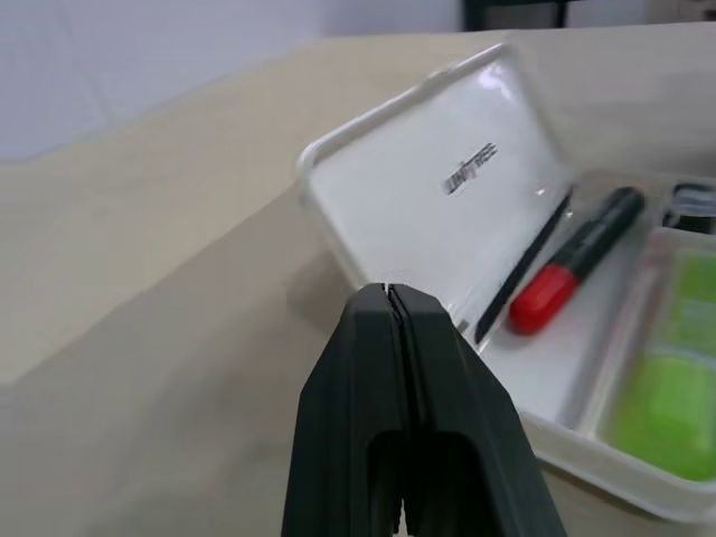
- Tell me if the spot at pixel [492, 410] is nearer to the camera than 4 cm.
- No
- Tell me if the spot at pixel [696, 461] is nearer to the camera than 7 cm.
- No
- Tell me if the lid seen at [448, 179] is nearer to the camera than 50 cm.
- Yes
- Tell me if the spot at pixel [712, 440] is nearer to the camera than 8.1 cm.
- No
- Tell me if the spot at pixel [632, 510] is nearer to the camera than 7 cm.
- No
